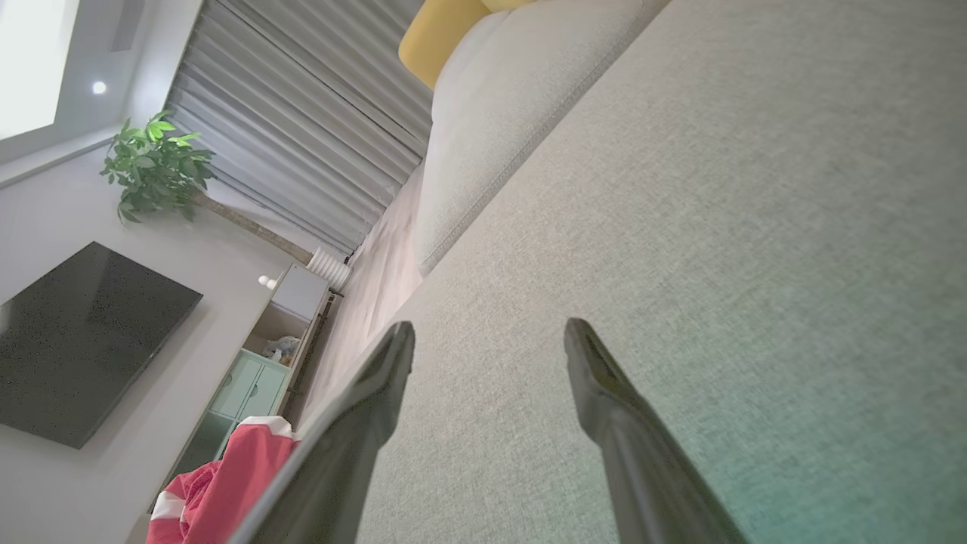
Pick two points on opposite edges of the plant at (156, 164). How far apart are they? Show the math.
True size ≈ 72.2 cm
Opposite edges: (155, 115), (158, 211)
Apparent size = √((158 − 155)² + (211 − 115)²) = 96 px
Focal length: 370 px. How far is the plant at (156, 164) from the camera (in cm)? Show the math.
Distance = focal length × true size ÷ apparent size = 370 × 72.2 ÷ 96 = 278.3 cm
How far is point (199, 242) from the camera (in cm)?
295.8
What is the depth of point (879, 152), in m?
0.121
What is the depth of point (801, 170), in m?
0.139
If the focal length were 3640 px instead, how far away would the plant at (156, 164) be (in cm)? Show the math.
Distance = focal length × true size ÷ apparent size = 3640 × 72.2 ÷ 96 = 2737.6 cm
